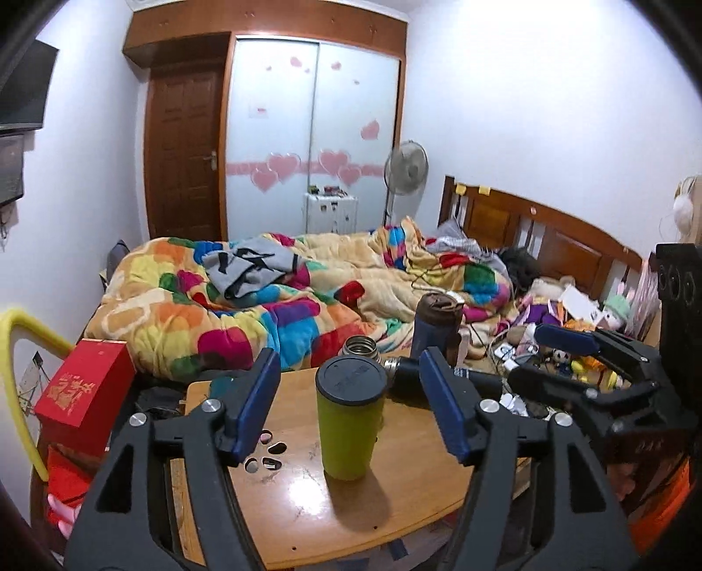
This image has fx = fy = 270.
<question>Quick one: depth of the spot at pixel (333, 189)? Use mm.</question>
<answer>1961 millimeters or so.</answer>
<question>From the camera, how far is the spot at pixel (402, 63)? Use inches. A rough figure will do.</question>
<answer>Roughly 74 inches from the viewpoint.</answer>
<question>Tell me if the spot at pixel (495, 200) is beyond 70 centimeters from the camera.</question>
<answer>yes</answer>
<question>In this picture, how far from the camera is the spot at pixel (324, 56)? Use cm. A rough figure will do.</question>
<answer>168 centimeters from the camera.</answer>
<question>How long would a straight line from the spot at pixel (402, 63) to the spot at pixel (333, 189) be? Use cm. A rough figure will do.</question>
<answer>Approximately 149 centimeters.</answer>
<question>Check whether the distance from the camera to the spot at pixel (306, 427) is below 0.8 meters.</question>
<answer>yes</answer>
